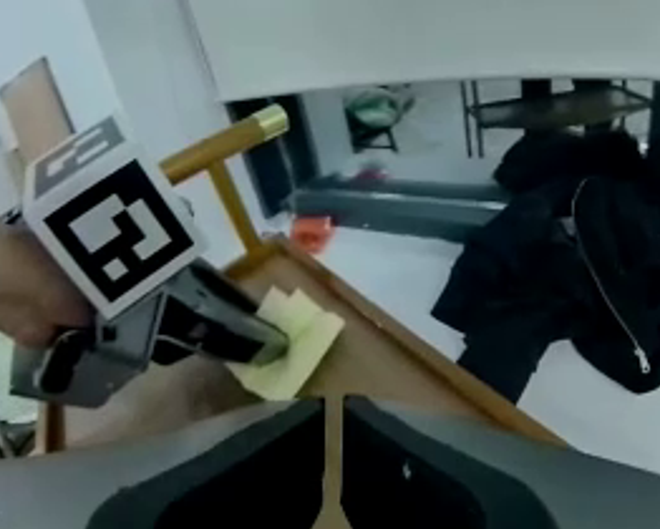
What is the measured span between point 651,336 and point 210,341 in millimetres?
580

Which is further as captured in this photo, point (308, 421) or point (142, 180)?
point (142, 180)

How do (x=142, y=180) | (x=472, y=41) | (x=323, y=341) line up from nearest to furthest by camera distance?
(x=142, y=180) → (x=323, y=341) → (x=472, y=41)

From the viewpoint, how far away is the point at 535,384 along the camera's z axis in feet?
1.668

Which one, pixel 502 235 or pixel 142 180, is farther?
pixel 502 235

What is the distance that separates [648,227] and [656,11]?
0.306 metres

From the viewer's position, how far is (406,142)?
2.458m

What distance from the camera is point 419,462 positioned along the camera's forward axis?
0.077 metres

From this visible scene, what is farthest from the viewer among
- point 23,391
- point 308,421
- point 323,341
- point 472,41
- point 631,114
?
point 631,114

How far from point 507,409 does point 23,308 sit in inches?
10.37

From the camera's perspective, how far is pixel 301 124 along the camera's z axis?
3.401 ft

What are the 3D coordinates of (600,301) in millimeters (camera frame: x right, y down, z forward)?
(396, 62, 495)

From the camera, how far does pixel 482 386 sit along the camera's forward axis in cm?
21.6

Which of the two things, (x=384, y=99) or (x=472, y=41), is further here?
(x=384, y=99)

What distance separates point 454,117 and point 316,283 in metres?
2.524

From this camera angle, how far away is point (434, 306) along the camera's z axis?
0.660 m

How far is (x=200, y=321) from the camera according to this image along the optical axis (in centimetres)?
21.5

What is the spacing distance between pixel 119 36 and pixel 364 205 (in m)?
0.653

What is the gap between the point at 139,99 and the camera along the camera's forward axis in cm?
66.2

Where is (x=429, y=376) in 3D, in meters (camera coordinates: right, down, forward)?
(0.065, 0.074, 0.244)

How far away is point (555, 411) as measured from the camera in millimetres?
471

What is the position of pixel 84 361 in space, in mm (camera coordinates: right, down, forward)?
(-139, 58, 196)
